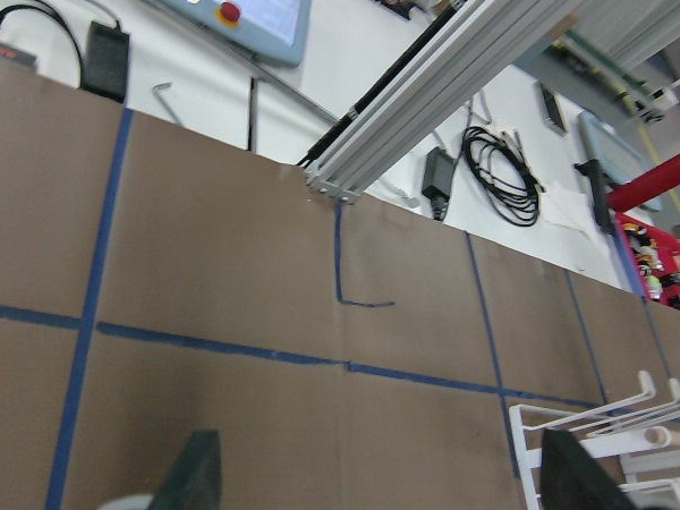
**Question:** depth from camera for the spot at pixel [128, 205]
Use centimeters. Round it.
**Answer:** Somewhere near 48 centimeters.

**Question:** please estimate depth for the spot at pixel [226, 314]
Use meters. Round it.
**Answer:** I'd say 0.49 meters.

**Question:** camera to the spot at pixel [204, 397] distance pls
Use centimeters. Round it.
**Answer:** The camera is 45 centimeters from the spot at pixel [204, 397].

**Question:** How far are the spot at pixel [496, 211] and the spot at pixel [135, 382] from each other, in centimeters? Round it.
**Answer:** Looks like 75 centimeters.

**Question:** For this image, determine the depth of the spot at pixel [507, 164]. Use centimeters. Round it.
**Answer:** Around 108 centimeters.

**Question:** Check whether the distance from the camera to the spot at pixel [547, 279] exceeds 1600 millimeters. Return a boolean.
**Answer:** false

